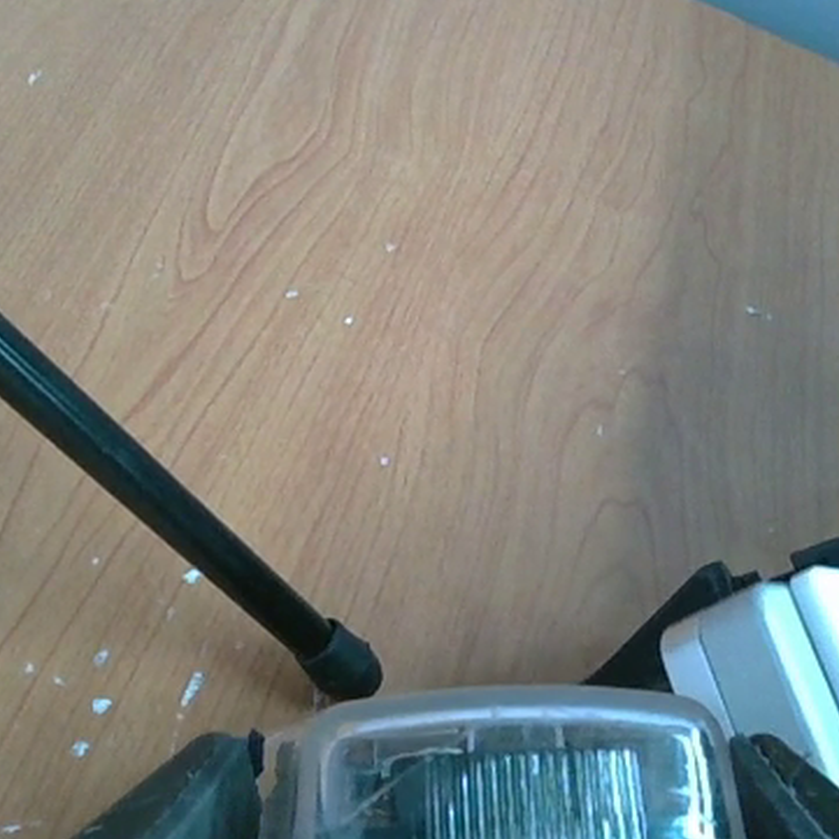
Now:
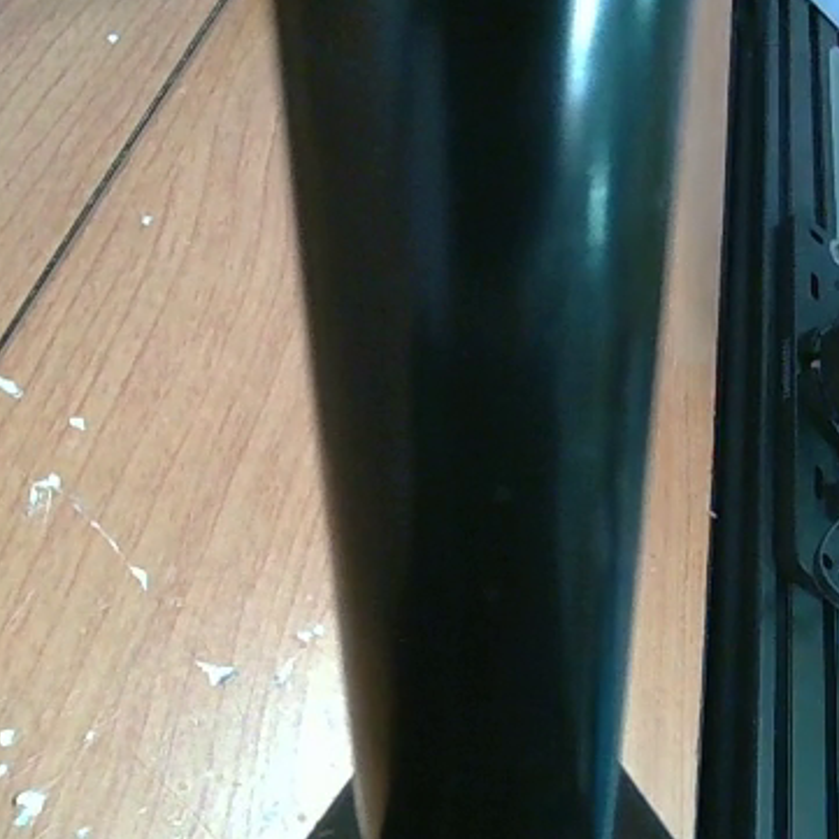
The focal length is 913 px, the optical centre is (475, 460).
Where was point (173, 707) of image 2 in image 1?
out of view
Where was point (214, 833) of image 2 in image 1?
out of view
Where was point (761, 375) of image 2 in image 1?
out of view
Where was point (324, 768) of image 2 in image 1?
out of view
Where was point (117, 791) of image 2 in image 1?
out of view
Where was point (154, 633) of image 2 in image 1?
hidden
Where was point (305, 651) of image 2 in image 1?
hidden
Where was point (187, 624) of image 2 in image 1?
hidden
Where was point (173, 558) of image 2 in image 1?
hidden
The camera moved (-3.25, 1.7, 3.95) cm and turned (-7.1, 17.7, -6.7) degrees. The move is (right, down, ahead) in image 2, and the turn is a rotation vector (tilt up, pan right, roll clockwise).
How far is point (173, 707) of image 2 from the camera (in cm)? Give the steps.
Same point in image 1: out of view, so can't triangulate
Depth ≈ 21.1 cm
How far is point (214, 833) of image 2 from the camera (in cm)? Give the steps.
Same point in image 1: out of view, so can't triangulate
Depth ≈ 20.8 cm
